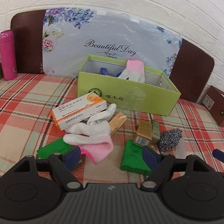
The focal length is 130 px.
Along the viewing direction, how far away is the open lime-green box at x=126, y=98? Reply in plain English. The range from the camera to the open lime-green box at x=126, y=98 is 31.0 cm.
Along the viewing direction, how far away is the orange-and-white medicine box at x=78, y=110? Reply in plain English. The range from the camera to the orange-and-white medicine box at x=78, y=110 is 25.4 cm.
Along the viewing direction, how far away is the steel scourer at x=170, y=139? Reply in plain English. The range from the camera to the steel scourer at x=170, y=139 is 26.6 cm.
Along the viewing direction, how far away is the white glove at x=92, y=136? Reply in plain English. The range from the camera to the white glove at x=92, y=136 is 21.9 cm.
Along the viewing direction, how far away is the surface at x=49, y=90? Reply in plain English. The range from the camera to the surface at x=49, y=90 is 35.0 cm.
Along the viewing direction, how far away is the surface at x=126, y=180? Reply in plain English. The range from the camera to the surface at x=126, y=180 is 20.4 cm.
